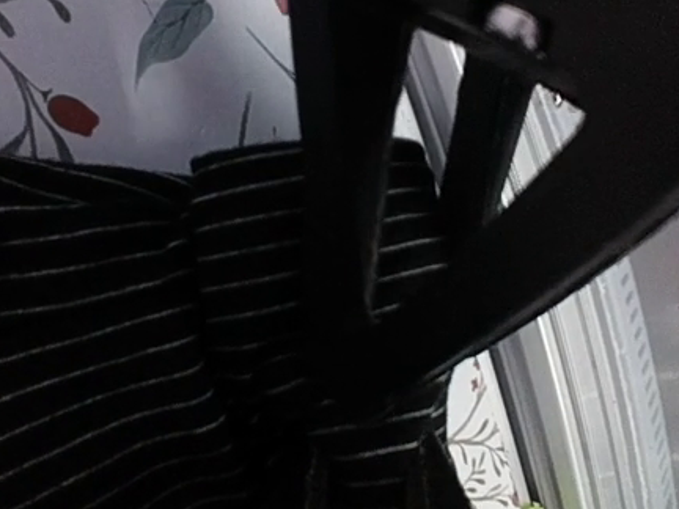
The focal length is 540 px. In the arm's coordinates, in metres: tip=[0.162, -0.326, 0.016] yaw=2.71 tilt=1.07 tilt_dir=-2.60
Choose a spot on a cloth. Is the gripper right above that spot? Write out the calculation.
Cloth: at (91, 393)
Where the gripper would land: (367, 451)
Offset right in the picture ~ -0.047 m
Offset up in the picture ~ 0.009 m
Picture right, in the arm's axes = (cos(yaw), sin(yaw)) = (cos(2.71), sin(2.71)) = (-0.908, 0.418)
Picture up, in the arm's axes = (-sin(yaw), cos(yaw)) = (-0.418, -0.908)
Move = offset right * picture right + offset up * picture up = -0.047 * (-0.908, 0.418) + 0.009 * (-0.418, -0.908) = (0.039, -0.028) m
New position = tip + move = (0.162, -0.326) + (0.039, -0.028) = (0.201, -0.354) m
Length of the move = sqrt(0.039**2 + (-0.028)**2) = 0.048 m
Lined up (within 0.02 m)? 0.048 >= 0.02, so no
